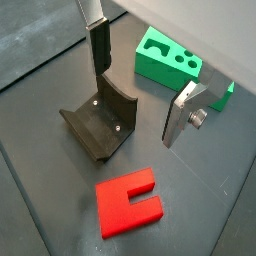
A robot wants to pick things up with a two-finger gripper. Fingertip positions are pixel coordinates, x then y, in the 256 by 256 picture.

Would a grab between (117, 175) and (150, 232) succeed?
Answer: Yes

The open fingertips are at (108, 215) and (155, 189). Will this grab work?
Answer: No

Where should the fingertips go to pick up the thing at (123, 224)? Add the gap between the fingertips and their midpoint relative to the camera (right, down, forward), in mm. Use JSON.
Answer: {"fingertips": [[122, 172], [135, 239]], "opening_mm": 87, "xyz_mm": [6, 98, 270]}

